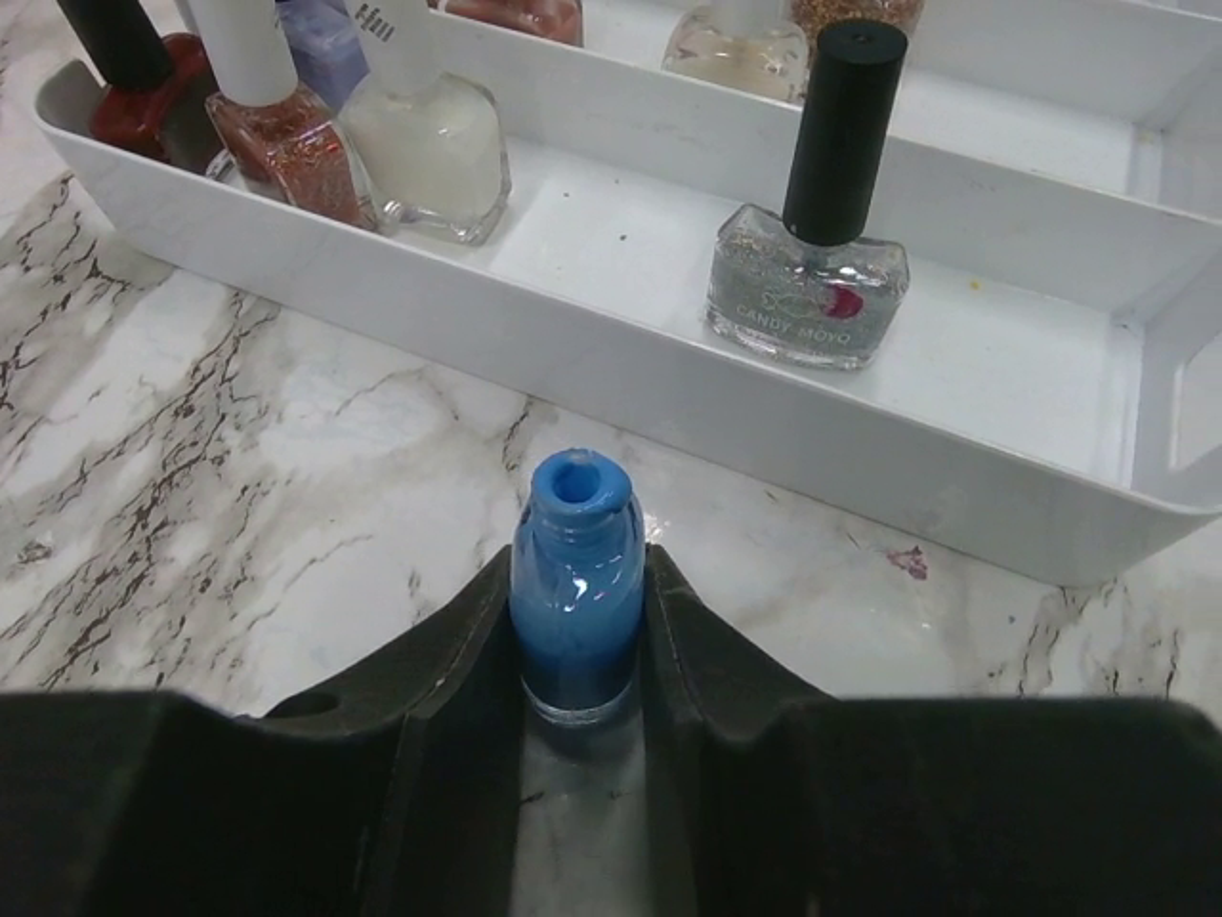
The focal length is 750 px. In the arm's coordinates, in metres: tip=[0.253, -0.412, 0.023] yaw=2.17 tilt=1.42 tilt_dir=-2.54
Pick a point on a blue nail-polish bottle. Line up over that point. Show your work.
Blue nail-polish bottle: pixel (579, 543)
Going straight down, the gripper lands at: (585, 573)
Gap right in the picture ~ 0.001 m
Gap up in the picture ~ -0.018 m (measured in the arm's xy plane; from this camera angle, the point appears above the landing spot)
Picture right, in the arm's axes = (cos(yaw), sin(yaw)) = (cos(2.17), sin(2.17)) = (-0.564, 0.826)
Picture up, in the arm's axes = (-sin(yaw), cos(yaw)) = (-0.826, -0.564)
Move = gap right * picture right + gap up * picture up = 0.001 * (-0.564, 0.826) + (-0.018) * (-0.826, -0.564) = (0.014, 0.011) m
Goal = tip + move = (0.253, -0.412) + (0.014, 0.011) = (0.267, -0.401) m
Length of the move = sqrt(0.014**2 + 0.011**2) = 0.018 m
Lined up to begin with (within 0.02 m)? 0.018 < 0.02, so yes
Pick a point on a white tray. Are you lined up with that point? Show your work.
White tray: pixel (1007, 428)
Going straight down, the gripper lands at: (585, 573)
Gap right in the picture ~ 0.096 m
Gap up in the picture ~ 0.035 m
Picture right, in the arm's axes = (cos(yaw), sin(yaw)) = (cos(2.17), sin(2.17)) = (-0.564, 0.826)
Picture up, in the arm's axes = (-sin(yaw), cos(yaw)) = (-0.826, -0.564)
Move = gap right * picture right + gap up * picture up = 0.096 * (-0.564, 0.826) + 0.035 * (-0.826, -0.564) = (-0.083, 0.060) m
Goal = tip + move = (0.253, -0.412) + (-0.083, 0.060) = (0.170, -0.352) m
Length of the move = sqrt((-0.083)**2 + 0.060**2) = 0.102 m
Lined up (within 0.02 m)? 0.102 >= 0.02, so no
